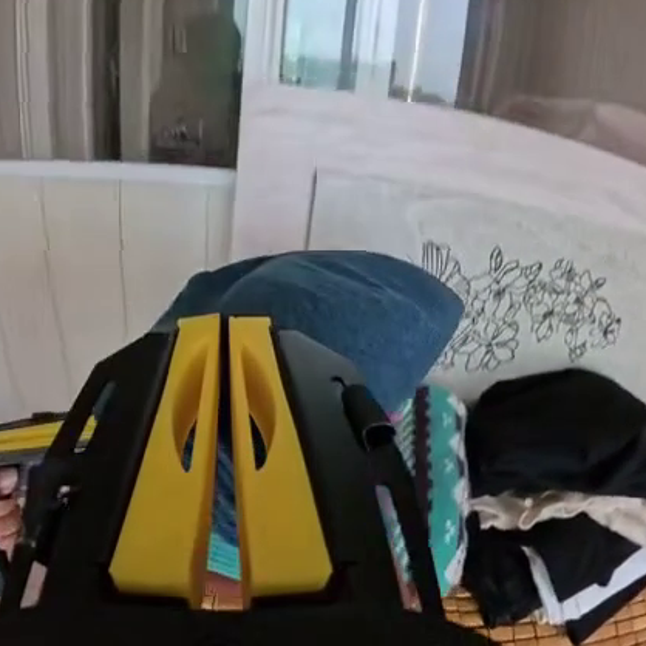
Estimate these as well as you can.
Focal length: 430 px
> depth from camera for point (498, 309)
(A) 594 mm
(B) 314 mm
A
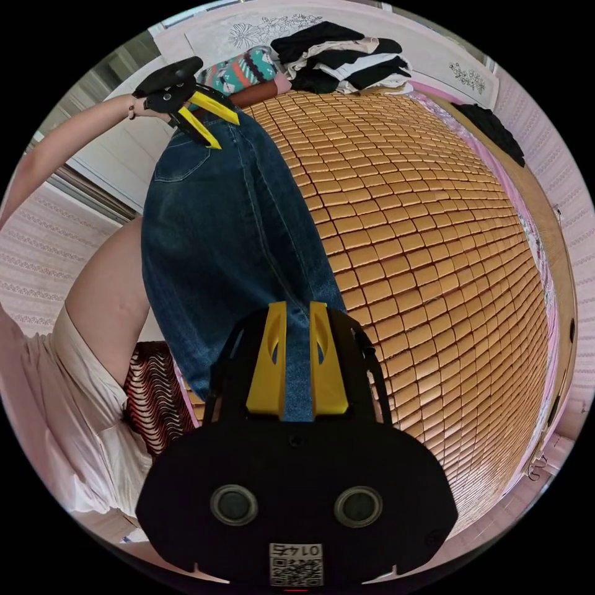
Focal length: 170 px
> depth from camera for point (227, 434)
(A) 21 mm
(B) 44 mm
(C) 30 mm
B
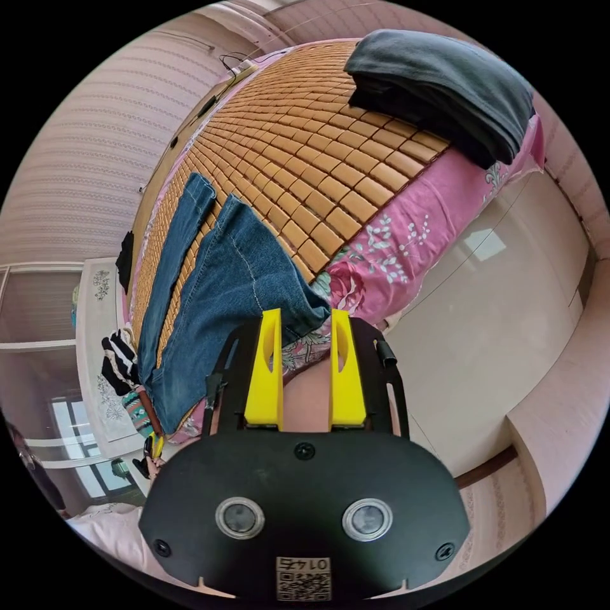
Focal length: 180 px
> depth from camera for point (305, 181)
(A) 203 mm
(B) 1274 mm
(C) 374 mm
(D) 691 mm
A
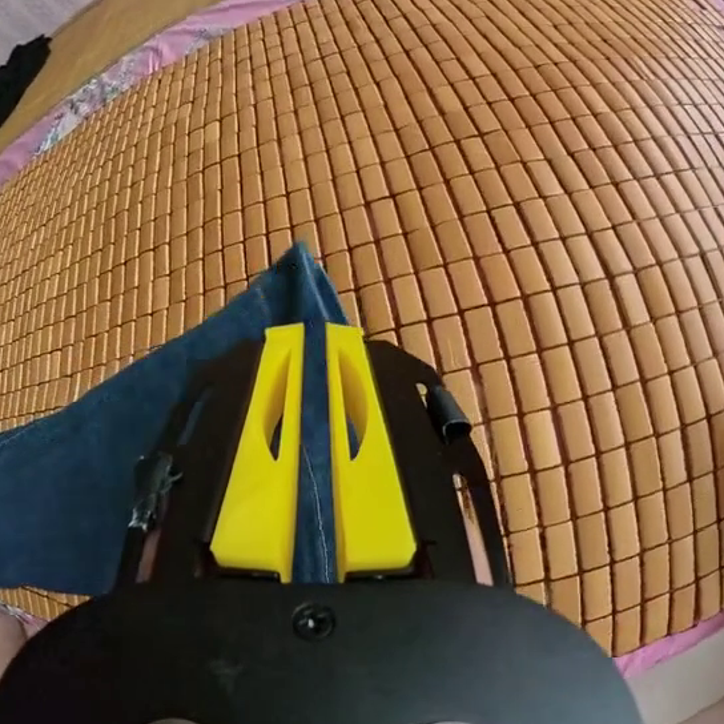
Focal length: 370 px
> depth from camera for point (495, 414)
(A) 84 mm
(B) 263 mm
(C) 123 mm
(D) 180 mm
B
